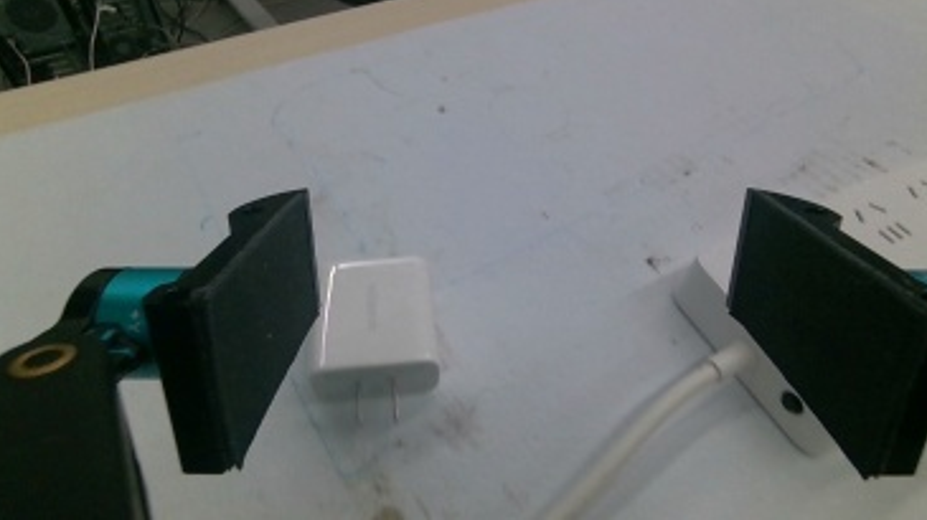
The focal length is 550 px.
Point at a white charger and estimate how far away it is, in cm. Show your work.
Location: (372, 336)
Edges: (374, 262), (374, 396)
Apparent span = 396 − 262 = 134 px
Actual span ≈ 5.2 cm
Depth = focal length × actual span / apparent span = 550 × 5.2 / 134 = 21.3 cm
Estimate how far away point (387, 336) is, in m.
0.20
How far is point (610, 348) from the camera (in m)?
0.24
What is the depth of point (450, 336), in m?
0.23
